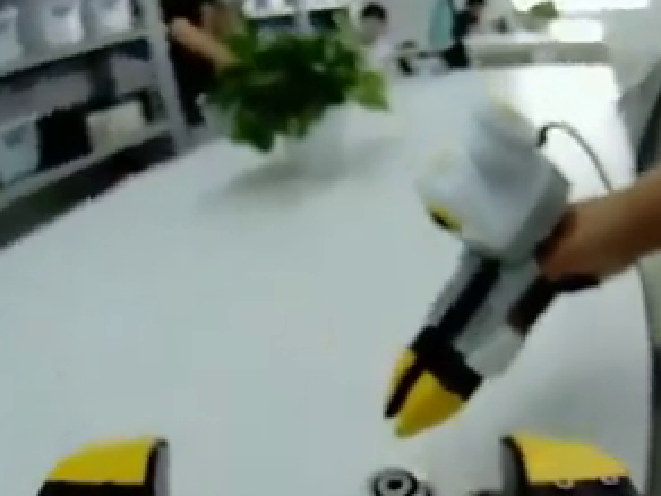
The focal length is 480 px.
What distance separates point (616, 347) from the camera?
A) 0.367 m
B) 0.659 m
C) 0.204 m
A) 0.367 m

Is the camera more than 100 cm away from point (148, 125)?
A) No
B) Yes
B) Yes

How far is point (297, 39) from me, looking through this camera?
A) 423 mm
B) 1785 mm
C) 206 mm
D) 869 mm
D) 869 mm

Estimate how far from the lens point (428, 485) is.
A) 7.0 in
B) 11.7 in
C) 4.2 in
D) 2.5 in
B) 11.7 in

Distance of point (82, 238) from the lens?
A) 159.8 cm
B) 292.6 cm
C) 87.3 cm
C) 87.3 cm

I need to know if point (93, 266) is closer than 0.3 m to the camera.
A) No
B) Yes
A) No

